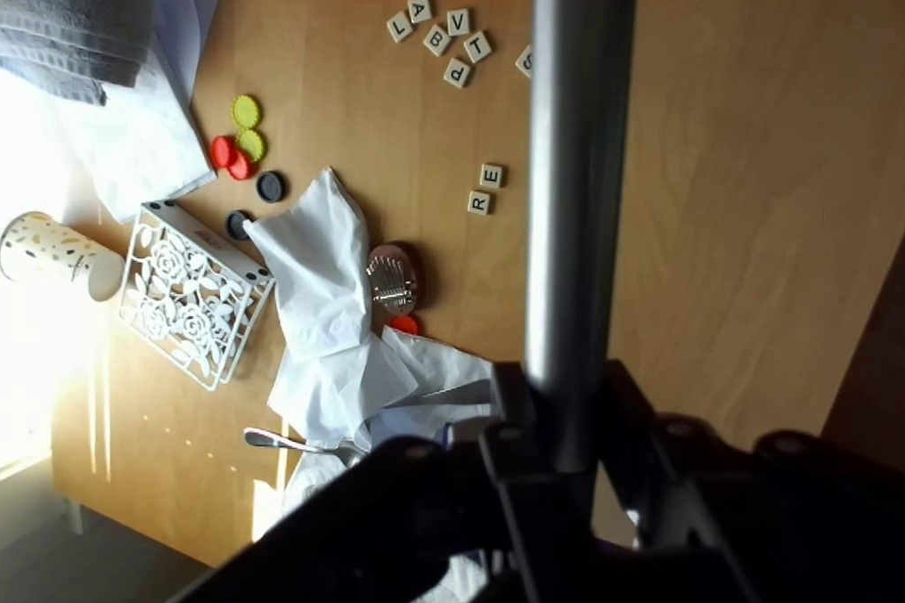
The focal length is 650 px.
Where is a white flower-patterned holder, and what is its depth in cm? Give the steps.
Position in the image: (199, 288)
Edge pixels: (128, 250), (248, 337)
Span in pixels = sqrt((248 - 128)^2 + (337 - 250)^2) = 148 px
Physical span: about 15.9 cm
Depth = focal length * physical span / span in pixels = 650 * 15.9 / 148 = 69.8 cm
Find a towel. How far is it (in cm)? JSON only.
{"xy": [69, 43], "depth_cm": 57.6}
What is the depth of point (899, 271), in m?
1.120
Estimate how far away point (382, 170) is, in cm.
60.6
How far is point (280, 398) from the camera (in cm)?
73.1
